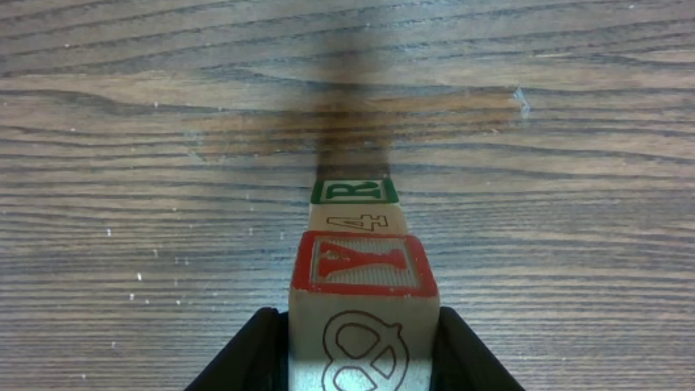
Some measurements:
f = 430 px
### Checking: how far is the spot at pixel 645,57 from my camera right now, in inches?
Estimated at 6.1 in.

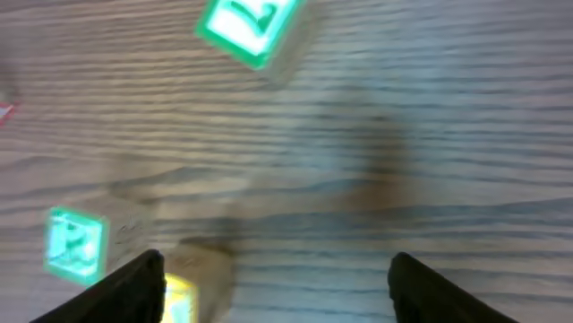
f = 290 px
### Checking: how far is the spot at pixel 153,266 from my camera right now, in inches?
Estimated at 3.4 in.

